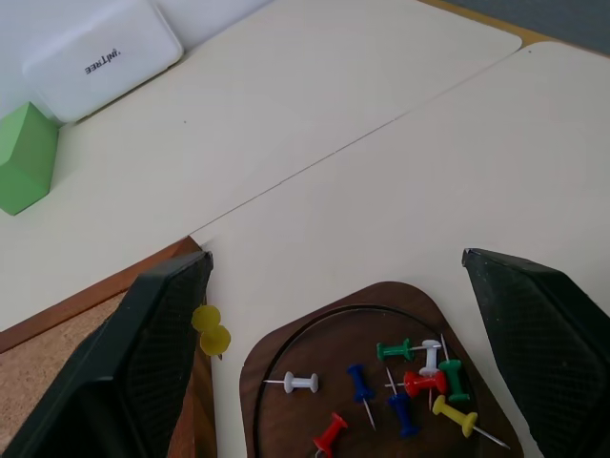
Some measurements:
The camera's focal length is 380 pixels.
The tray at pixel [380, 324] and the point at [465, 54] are 22.4 centimeters apart.
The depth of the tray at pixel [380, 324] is 16.1 centimeters.
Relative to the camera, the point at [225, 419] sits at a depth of 16.9 centimeters.
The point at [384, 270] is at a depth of 18.6 centimeters.
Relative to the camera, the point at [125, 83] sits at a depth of 54.0 centimeters.
